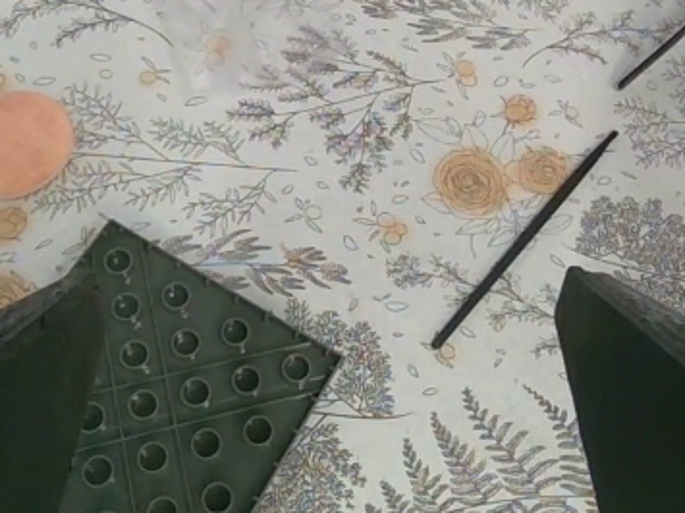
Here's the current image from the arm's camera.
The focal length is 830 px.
**Question:** Give me the range from the camera to the dark studded square at 182,415.
**Answer:** 14.3 in.

**Question:** i need the depth for the spot at pixel 423,195
**Answer:** 16.8 in.

**Question:** Of the spot at pixel 47,431 and the spot at pixel 442,407, which is a longer way from the camera?
**Answer:** The spot at pixel 442,407.

**Question:** How far from the camera would you say the spot at pixel 479,336 is?
**Answer:** 15.9 in.

**Question:** Check which of the spot at pixel 18,508 and the spot at pixel 149,245 is farther from the camera.
**Answer:** The spot at pixel 149,245.

